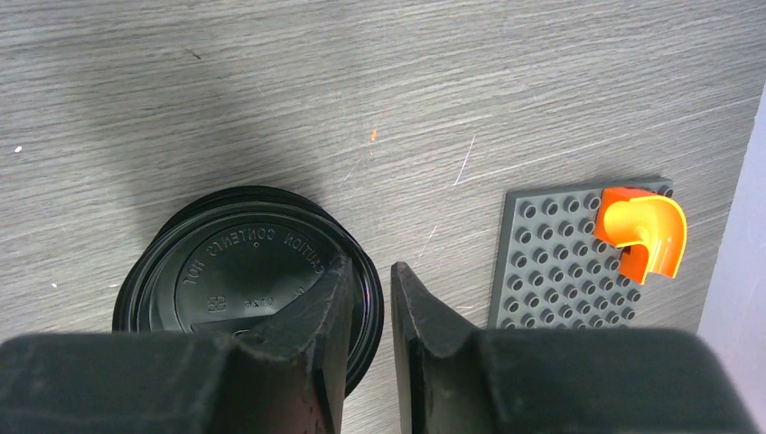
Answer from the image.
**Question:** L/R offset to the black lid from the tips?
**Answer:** Left 1.7 in

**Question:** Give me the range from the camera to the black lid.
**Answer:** 5.3 in

